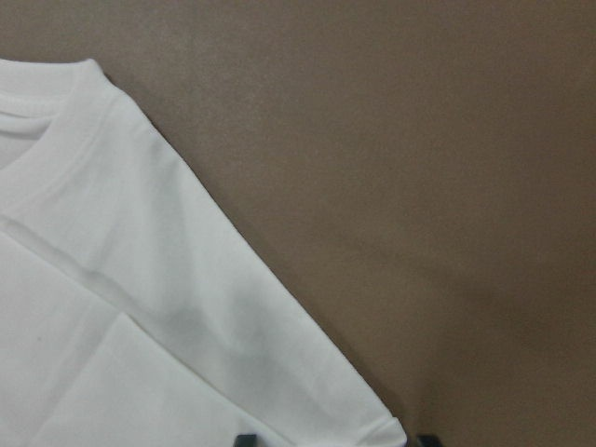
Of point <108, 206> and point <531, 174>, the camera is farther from point <108, 206>.
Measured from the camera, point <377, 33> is 18.4 centimetres away.
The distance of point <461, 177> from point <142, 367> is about 15.0 centimetres.
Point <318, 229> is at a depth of 17.5 centimetres.
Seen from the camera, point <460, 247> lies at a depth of 16.4 centimetres.
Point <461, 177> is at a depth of 16.8 centimetres.
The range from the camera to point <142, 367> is 17.8 centimetres.
